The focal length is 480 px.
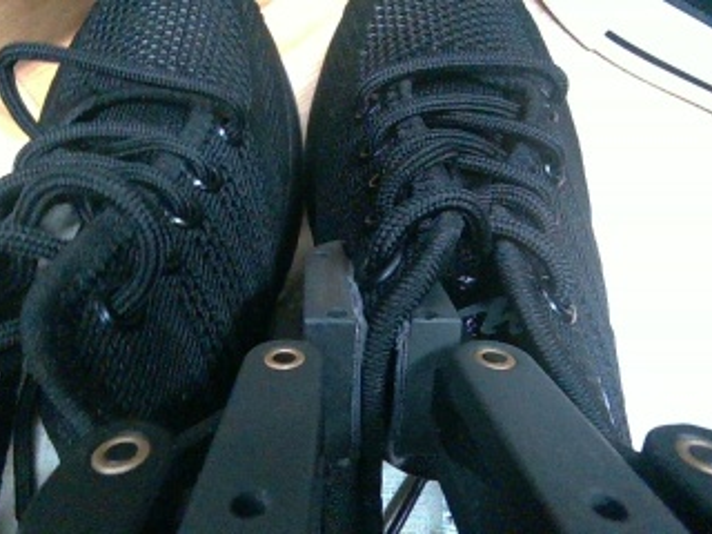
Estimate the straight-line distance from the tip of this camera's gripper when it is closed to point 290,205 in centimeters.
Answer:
6.0

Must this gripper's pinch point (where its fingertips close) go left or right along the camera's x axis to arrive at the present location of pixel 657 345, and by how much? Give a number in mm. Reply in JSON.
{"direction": "right", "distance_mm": 111}

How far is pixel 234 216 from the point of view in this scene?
0.412 ft

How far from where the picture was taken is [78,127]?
11.0 centimetres

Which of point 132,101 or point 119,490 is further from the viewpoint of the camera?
point 132,101

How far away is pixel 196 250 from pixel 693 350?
0.181 meters

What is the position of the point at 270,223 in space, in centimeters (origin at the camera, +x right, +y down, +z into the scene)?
(-2.4, -1.2, 13.4)

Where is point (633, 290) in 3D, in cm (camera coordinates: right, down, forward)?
(10.5, 0.9, 19.4)

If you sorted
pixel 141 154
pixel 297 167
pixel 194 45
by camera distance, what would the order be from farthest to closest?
pixel 297 167 → pixel 194 45 → pixel 141 154

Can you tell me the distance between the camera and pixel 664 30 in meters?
0.231

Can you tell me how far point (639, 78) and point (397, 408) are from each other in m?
0.211

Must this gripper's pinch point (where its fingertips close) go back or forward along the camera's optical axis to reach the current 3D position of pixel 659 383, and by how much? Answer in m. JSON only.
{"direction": "forward", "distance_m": 0.069}

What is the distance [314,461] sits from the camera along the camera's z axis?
0.179 feet

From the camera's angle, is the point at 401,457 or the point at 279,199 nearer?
the point at 401,457

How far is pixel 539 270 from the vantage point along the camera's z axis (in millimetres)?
95

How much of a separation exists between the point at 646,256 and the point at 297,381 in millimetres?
179

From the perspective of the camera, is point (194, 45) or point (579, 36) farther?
point (579, 36)

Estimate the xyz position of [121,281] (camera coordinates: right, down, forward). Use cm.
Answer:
(-4.5, 0.3, 8.9)

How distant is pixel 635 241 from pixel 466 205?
14.0 cm

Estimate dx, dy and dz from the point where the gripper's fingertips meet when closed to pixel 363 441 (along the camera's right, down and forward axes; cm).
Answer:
(0.1, 2.4, -2.8)

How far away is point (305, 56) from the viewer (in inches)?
8.88

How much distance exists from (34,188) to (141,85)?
0.195 ft

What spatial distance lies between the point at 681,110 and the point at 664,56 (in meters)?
0.028

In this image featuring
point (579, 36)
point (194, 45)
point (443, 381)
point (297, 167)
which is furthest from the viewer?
point (579, 36)

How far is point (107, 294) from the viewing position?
0.266 ft

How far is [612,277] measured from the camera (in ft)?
0.640

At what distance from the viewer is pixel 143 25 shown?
145 mm
